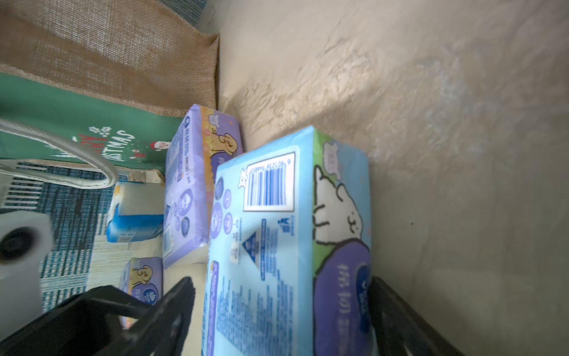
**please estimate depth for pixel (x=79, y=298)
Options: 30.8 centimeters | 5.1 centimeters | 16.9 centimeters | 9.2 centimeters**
16.9 centimeters

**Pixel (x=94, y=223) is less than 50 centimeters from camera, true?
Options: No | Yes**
No

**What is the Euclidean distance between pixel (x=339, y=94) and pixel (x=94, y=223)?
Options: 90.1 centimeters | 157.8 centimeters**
90.1 centimeters

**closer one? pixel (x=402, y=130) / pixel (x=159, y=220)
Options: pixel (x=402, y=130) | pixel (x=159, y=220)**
pixel (x=402, y=130)

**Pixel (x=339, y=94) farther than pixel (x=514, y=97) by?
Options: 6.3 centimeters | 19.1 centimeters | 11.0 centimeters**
6.3 centimeters

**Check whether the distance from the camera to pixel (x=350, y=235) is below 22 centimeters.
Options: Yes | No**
Yes

